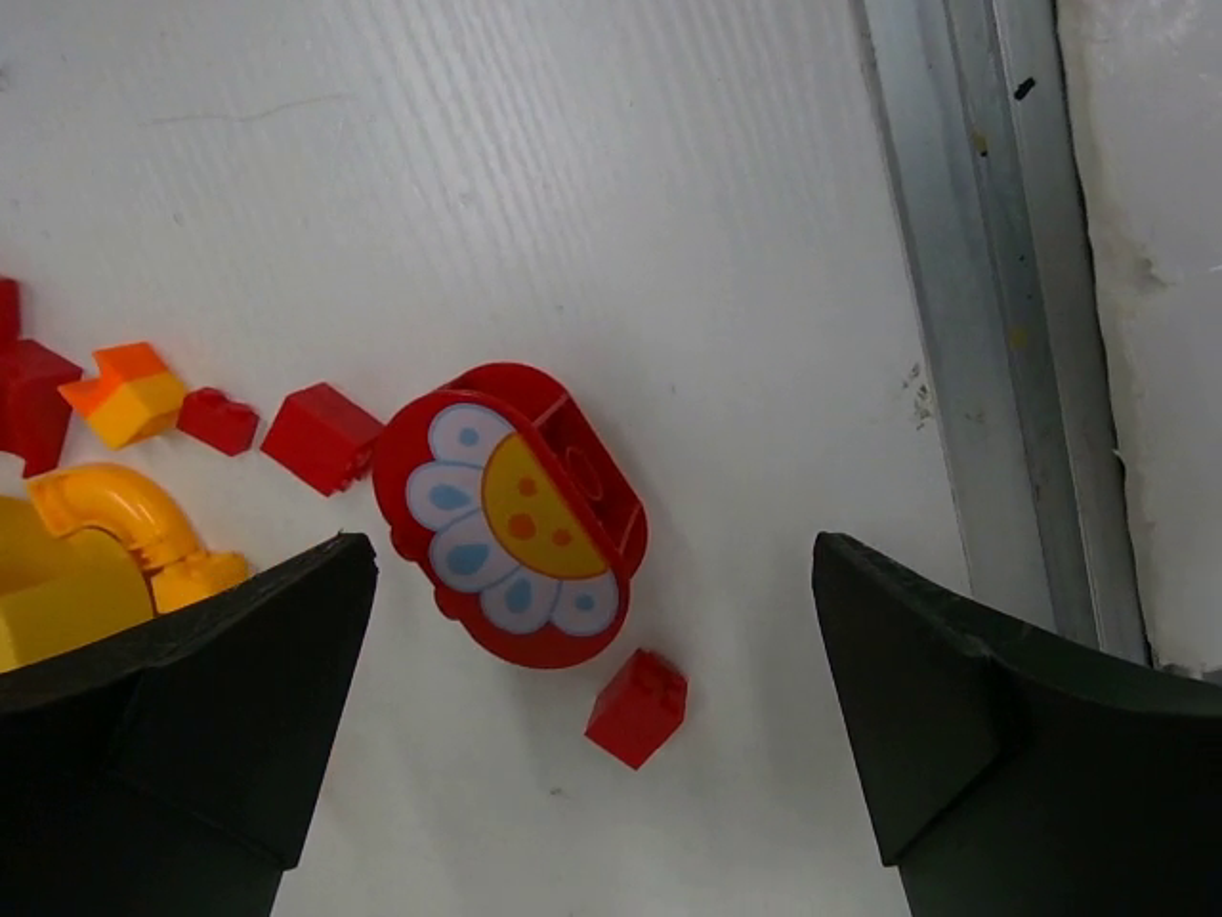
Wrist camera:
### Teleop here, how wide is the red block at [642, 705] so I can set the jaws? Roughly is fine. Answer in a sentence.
The width of the red block at [642, 705] is 1 in.

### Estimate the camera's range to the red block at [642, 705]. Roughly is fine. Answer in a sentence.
The camera sees the red block at [642, 705] at a depth of 7 in.

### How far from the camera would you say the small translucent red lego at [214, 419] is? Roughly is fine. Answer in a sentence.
The distance from the camera to the small translucent red lego at [214, 419] is 7 in.

